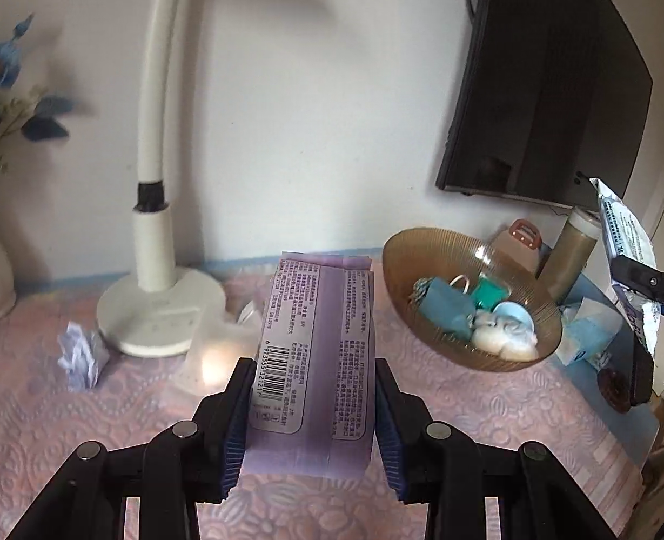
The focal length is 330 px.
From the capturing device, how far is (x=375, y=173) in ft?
1.635

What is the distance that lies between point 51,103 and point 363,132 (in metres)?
0.414

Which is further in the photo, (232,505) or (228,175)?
(228,175)

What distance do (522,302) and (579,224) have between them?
178 millimetres

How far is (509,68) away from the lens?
0.354 m

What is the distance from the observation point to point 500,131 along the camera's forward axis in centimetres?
41.4

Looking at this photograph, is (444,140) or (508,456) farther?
(444,140)

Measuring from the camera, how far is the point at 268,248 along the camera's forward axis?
497 mm

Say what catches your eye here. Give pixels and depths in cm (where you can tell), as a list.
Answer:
- pink quilted cloth (44, 461)
- purple tissue pack (315, 348): 10.6 cm
- amber glass bowl (426, 251)
- crumpled wrapper (80, 356): 22.7 cm

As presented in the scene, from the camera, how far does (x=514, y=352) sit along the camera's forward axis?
326 mm

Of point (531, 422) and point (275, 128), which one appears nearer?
point (531, 422)

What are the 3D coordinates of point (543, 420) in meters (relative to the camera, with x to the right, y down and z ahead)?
(0.258, 0.176, 0.311)

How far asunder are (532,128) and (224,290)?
53.4cm

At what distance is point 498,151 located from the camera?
1.429 feet

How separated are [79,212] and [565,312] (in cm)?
72.3

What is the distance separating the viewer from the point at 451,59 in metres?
0.426

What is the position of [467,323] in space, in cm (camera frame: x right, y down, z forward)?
(15.8, 6.1, 36.0)

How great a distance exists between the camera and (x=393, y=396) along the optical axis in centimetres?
9.0
